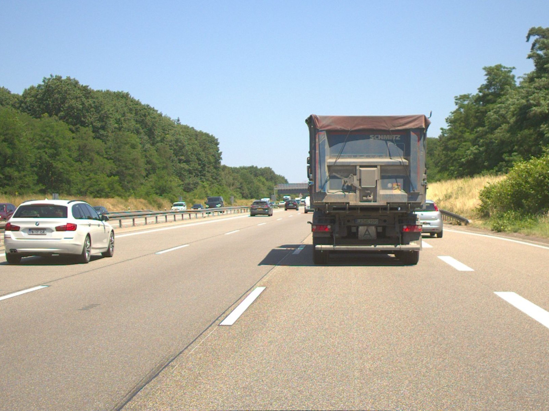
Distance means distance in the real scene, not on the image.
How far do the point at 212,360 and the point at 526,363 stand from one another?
9.62 feet

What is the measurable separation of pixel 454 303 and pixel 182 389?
26.7 ft

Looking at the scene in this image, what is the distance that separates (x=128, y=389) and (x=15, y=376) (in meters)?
1.20

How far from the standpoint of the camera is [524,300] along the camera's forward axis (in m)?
17.5

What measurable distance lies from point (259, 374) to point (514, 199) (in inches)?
2039

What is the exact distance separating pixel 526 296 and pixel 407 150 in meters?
6.93

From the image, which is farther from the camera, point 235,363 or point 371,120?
point 371,120

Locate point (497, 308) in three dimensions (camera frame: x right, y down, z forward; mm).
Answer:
(3089, 1423, 16253)

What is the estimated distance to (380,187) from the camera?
24.4m

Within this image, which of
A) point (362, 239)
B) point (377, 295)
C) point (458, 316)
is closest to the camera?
point (458, 316)

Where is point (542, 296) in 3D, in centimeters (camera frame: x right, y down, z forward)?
(418, 141, 1824)

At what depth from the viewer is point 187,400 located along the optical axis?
8972 mm

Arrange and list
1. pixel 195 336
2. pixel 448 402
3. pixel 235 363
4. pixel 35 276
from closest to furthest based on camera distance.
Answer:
pixel 448 402
pixel 235 363
pixel 195 336
pixel 35 276

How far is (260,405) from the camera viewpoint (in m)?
8.80

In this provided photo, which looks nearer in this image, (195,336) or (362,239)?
(195,336)

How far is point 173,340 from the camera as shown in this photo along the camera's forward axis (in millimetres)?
12707

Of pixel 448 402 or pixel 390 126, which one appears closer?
pixel 448 402

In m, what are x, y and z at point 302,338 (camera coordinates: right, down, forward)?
(0.31, 1.46, 12.91)

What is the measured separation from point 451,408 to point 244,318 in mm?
6619

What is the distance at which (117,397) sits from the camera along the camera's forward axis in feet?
30.1

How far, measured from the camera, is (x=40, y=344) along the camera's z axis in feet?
40.7

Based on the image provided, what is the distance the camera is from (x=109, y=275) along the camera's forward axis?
75.8 feet

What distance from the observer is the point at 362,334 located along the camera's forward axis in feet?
43.4
